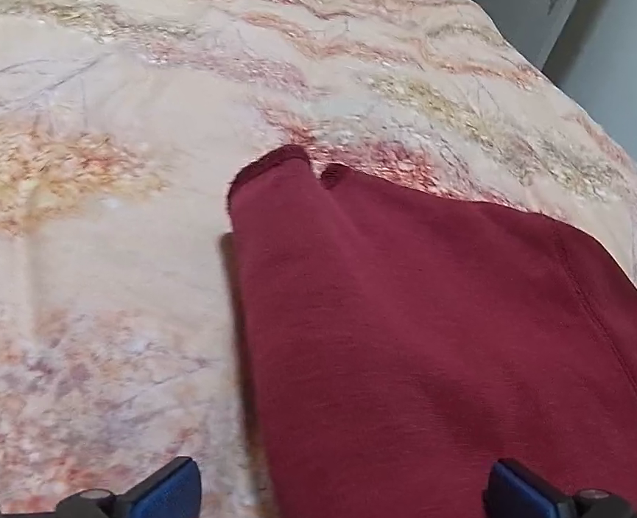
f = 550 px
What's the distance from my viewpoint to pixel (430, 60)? Roughly 79.7 centimeters from the viewpoint.
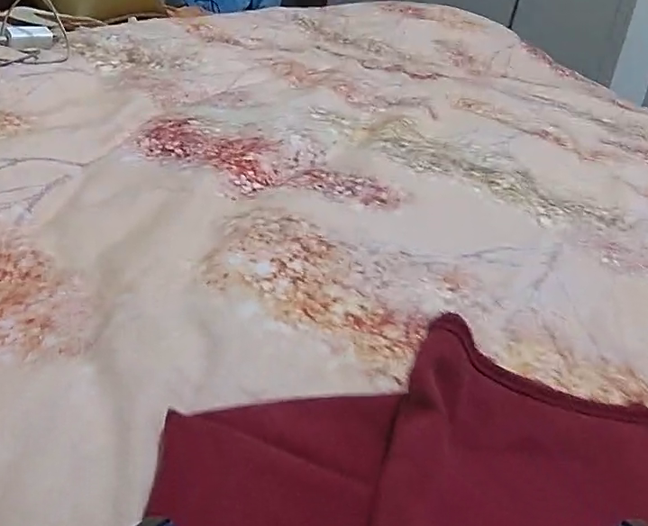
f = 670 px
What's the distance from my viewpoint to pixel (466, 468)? Roughly 25.1 centimeters from the viewpoint.
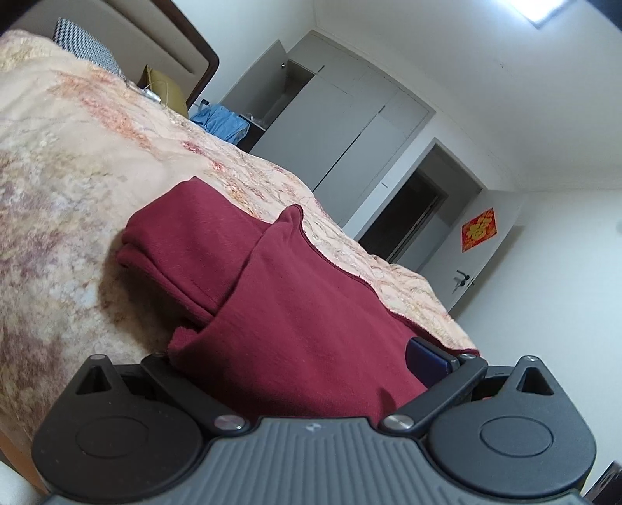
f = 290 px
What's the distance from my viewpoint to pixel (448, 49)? Roughly 190.4 centimeters from the viewpoint.
